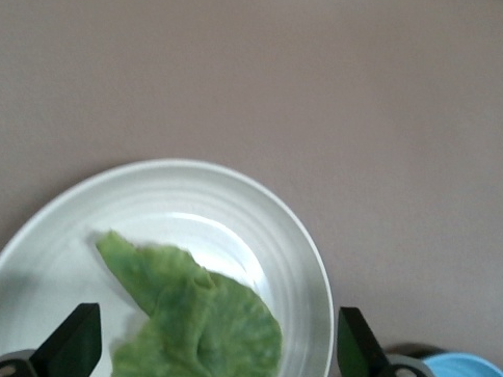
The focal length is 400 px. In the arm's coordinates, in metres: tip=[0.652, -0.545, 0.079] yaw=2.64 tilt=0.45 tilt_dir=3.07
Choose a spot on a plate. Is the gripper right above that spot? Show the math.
Plate: pixel (204, 208)
Where the gripper would land: (190, 303)
Gap right in the image ≈ 0.014 m
Gap up in the image ≈ 0.049 m
Image right, in the arm's axes = (cos(yaw), sin(yaw)) = (cos(2.64), sin(2.64)) = (-0.877, 0.481)
Image up, in the arm's axes = (-sin(yaw), cos(yaw)) = (-0.481, -0.877)
Move = gap right × image right + gap up × image up = 0.014 × (-0.877, 0.481) + 0.049 × (-0.481, -0.877) = (-0.036, -0.036) m
Target = tip + move = (0.652, -0.545) + (-0.036, -0.036) = (0.616, -0.581) m
Length of the move = √((-0.036)² + (-0.036)²) = 0.051 m
Lined up (within 0.02 m)? 0.051 ≥ 0.02, so no
